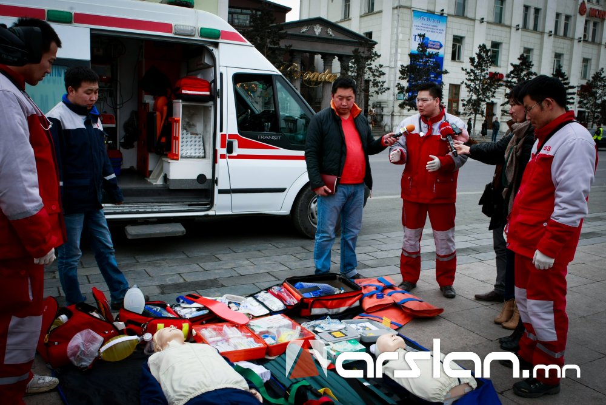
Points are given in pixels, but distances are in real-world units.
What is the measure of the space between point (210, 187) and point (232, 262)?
1.25 metres

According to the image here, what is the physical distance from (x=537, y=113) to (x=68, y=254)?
12.1ft

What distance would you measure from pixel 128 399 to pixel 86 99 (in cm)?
242

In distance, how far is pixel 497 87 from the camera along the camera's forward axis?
122 feet

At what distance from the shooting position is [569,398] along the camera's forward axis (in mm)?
3305

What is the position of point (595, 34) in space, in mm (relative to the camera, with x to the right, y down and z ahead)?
(30768, -17663, 54031)

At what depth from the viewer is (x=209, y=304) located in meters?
4.18

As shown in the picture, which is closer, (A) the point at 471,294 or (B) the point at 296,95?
(A) the point at 471,294

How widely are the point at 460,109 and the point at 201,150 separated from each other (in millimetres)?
40311

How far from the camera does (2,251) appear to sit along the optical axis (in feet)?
8.34

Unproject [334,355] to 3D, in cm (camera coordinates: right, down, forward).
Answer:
(22, 105, 354)

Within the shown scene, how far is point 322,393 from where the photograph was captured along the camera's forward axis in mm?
2988

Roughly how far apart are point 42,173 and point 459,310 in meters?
3.70

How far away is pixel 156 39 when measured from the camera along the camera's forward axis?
6129 mm

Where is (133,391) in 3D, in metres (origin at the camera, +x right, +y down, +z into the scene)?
(-1.03, 1.14, 3.12)

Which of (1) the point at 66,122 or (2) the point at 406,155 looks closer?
(1) the point at 66,122

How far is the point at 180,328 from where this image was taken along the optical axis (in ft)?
12.1

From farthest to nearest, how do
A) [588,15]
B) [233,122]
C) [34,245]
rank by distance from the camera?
[588,15], [233,122], [34,245]

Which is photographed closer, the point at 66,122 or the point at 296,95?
the point at 66,122

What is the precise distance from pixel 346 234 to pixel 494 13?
4584 centimetres

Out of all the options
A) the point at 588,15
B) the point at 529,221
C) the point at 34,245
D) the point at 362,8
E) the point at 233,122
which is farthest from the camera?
the point at 588,15

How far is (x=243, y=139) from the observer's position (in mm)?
6676

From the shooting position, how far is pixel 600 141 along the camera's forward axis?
33781 millimetres
